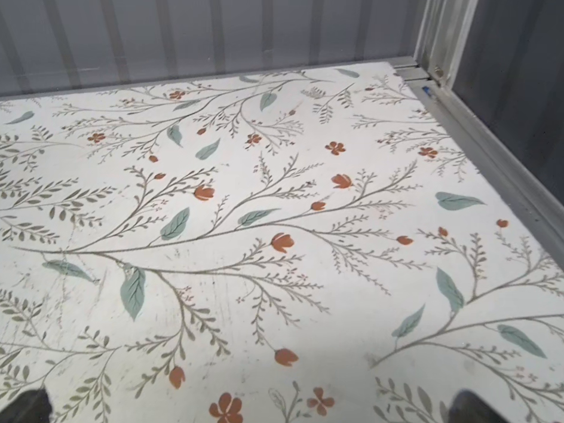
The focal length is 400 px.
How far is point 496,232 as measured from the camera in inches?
11.15

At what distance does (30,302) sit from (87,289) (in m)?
0.033

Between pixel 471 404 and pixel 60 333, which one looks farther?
pixel 60 333

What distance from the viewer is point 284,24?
446 mm

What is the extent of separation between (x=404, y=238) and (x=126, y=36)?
349mm

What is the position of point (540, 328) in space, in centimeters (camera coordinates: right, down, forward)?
(13.9, 5.9, 23.6)

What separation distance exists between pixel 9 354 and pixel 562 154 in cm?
42.6

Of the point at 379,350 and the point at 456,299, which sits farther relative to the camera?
the point at 456,299

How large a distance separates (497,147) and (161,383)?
35.6 centimetres

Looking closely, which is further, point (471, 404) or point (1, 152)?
point (1, 152)

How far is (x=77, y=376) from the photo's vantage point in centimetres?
20.8

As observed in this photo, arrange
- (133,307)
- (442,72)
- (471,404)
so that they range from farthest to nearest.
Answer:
(442,72), (133,307), (471,404)

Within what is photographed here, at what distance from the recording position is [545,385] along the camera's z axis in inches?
8.50

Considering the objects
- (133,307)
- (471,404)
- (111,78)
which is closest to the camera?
(471,404)

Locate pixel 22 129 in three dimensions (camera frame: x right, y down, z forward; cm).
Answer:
(-24.7, -7.3, 35.7)

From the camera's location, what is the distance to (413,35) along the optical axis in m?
0.486

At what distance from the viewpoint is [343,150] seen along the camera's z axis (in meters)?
0.340

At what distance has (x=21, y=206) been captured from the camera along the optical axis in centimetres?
29.0

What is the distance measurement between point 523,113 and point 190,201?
318mm

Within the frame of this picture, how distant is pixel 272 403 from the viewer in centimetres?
20.4

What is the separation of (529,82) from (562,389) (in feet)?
0.872

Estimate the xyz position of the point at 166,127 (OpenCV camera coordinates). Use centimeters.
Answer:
(-10.9, -7.4, 36.2)

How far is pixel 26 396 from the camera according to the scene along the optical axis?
89 millimetres
